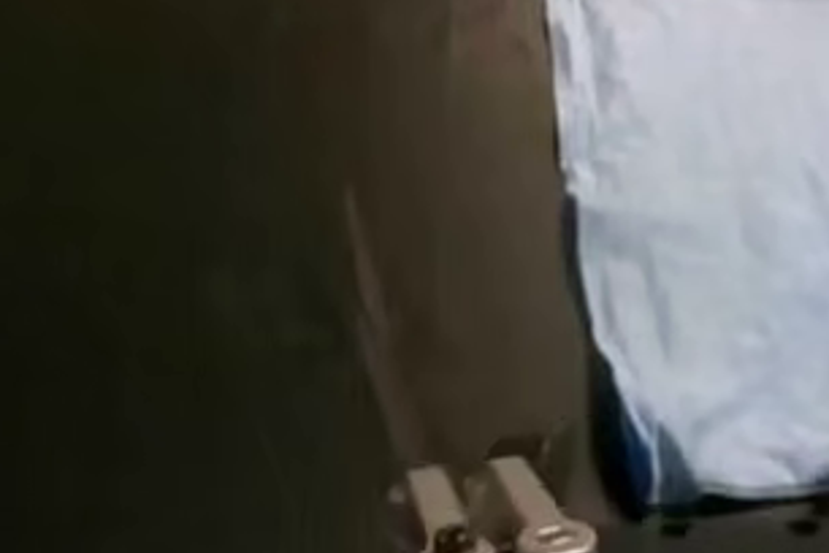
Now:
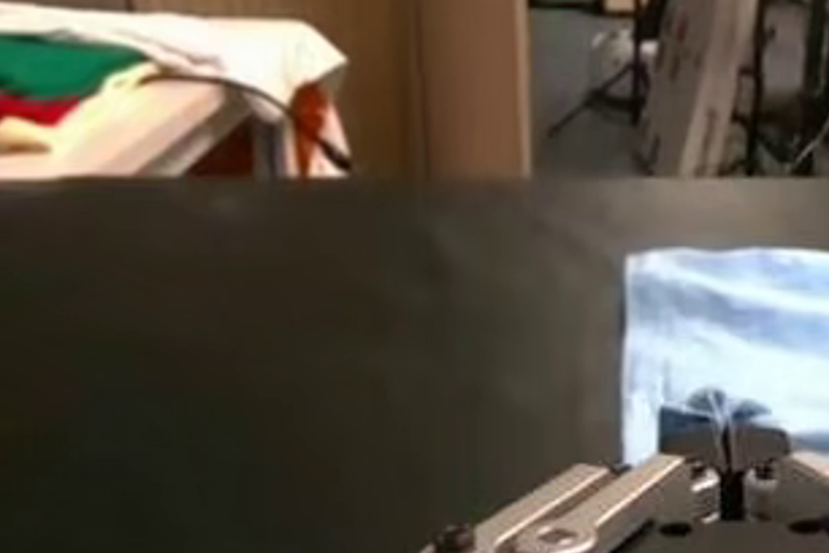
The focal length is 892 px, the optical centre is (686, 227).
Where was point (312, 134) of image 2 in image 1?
out of view
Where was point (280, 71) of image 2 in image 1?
out of view
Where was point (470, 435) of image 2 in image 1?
[348, 55]
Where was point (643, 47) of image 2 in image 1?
out of view
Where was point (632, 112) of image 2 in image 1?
out of view
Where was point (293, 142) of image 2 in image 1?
out of view
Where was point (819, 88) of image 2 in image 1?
out of view
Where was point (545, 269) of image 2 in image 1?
out of view
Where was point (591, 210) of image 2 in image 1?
out of view
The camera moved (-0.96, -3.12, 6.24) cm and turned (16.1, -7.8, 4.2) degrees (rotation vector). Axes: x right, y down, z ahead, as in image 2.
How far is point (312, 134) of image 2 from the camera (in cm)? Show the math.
Match in image 1: out of view, so can't triangulate
Depth ≈ 110.7 cm
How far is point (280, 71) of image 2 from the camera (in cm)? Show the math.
Match in image 1: out of view, so can't triangulate
Depth ≈ 92.0 cm
